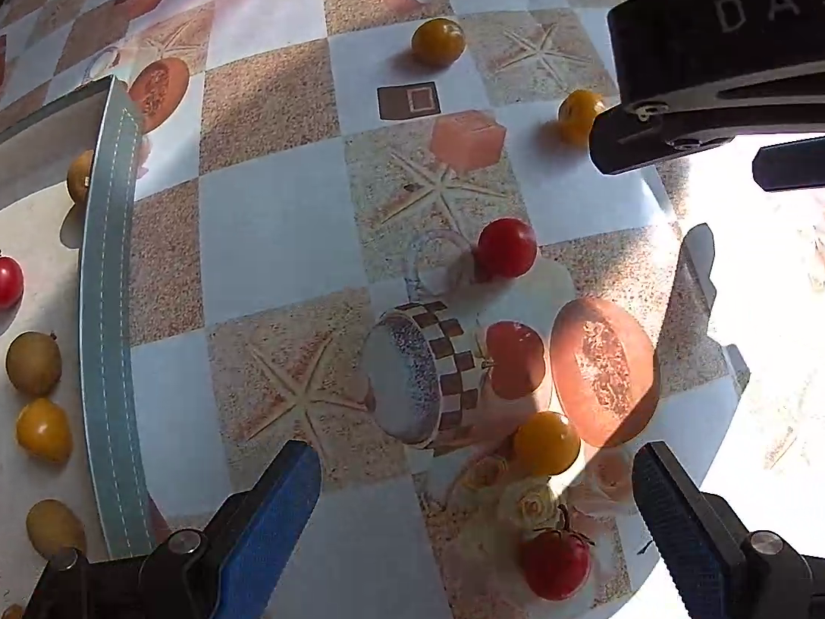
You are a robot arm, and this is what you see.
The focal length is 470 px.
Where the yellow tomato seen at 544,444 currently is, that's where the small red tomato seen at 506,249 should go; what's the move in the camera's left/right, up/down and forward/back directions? Right 1.1 cm, down 6.1 cm, back 1.4 cm.
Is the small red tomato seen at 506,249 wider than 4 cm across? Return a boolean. False
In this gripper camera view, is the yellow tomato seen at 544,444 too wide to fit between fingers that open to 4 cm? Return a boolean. False
